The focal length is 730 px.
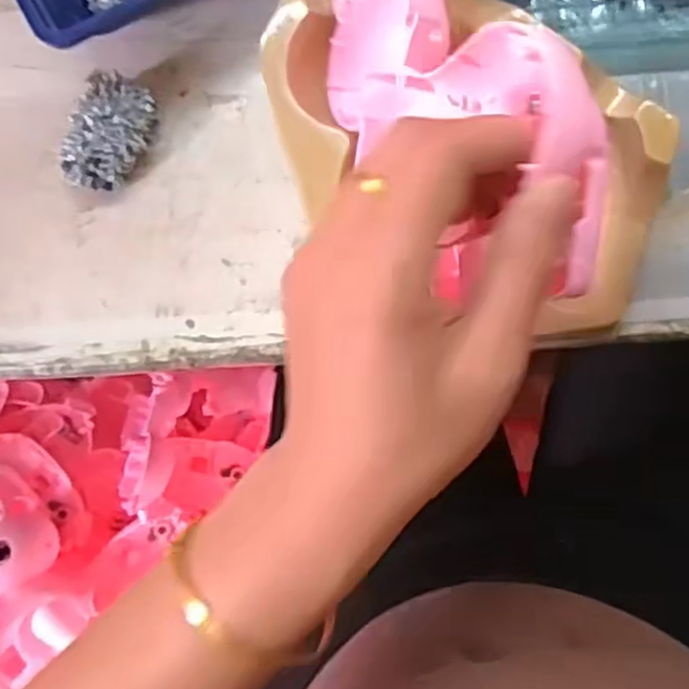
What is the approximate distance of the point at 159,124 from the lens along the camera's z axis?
0.38m

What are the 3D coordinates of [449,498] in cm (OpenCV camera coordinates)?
(8.1, 11.1, 56.0)

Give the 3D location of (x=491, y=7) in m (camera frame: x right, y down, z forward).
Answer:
(0.065, -0.149, 0.301)

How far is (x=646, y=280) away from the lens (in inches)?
13.05

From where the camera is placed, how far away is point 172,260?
1.250 feet

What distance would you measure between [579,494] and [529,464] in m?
0.04

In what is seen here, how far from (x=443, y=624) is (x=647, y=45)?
31.6 cm

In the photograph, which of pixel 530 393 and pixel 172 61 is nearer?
pixel 172 61

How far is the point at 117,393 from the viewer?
0.80 metres

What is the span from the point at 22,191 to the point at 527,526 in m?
0.40

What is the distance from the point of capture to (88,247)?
387 millimetres

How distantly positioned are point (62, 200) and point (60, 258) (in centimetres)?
2.9

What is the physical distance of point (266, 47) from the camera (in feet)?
1.03

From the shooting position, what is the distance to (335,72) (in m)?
0.32

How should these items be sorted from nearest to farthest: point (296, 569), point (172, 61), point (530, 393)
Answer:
point (296, 569)
point (172, 61)
point (530, 393)

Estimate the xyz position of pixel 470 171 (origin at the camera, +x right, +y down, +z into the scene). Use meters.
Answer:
(0.035, -0.048, 0.194)

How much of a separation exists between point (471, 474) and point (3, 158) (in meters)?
0.37

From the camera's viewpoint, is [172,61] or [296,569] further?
[172,61]

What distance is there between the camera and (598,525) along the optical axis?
0.53 meters

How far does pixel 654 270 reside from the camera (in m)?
0.33

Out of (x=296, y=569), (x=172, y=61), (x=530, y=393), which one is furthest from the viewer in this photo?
(x=530, y=393)

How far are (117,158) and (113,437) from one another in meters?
0.47
